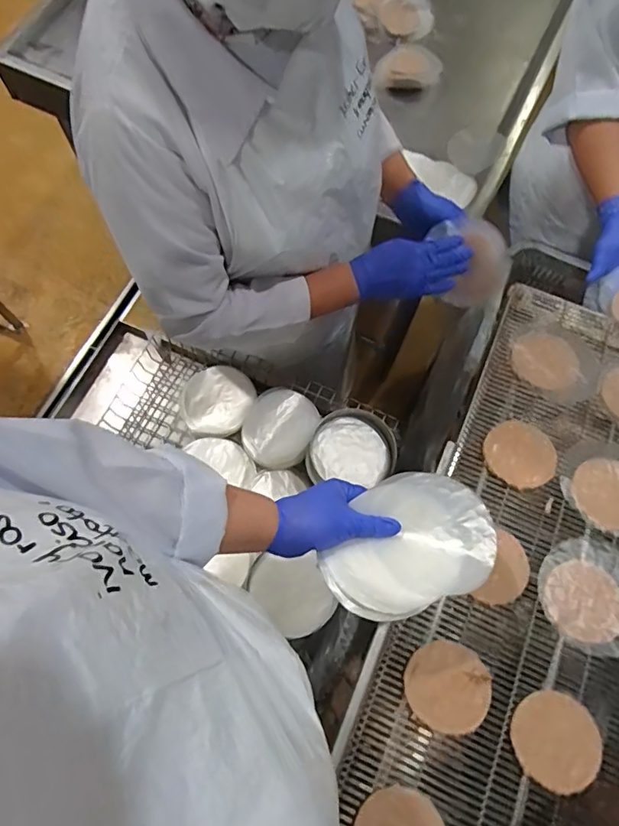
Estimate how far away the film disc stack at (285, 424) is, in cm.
92.4
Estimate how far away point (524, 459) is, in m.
0.623
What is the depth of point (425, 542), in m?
0.495
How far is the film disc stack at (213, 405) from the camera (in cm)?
96.0
